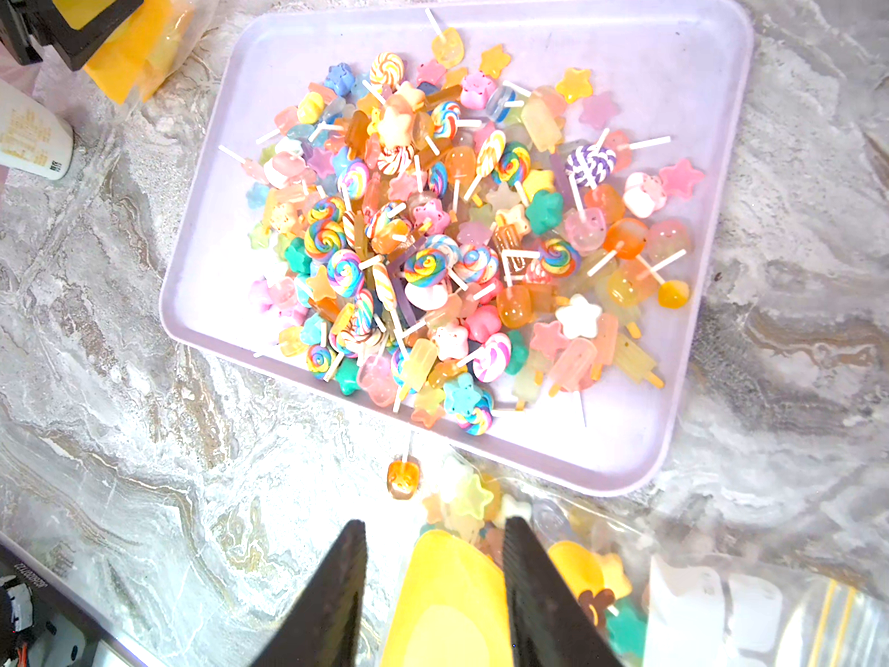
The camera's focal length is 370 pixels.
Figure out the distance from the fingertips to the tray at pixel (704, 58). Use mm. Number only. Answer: 278
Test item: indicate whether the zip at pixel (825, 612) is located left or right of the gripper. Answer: right
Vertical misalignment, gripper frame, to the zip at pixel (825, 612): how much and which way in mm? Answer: down: 99
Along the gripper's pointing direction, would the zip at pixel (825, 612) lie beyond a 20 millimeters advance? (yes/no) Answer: Yes.
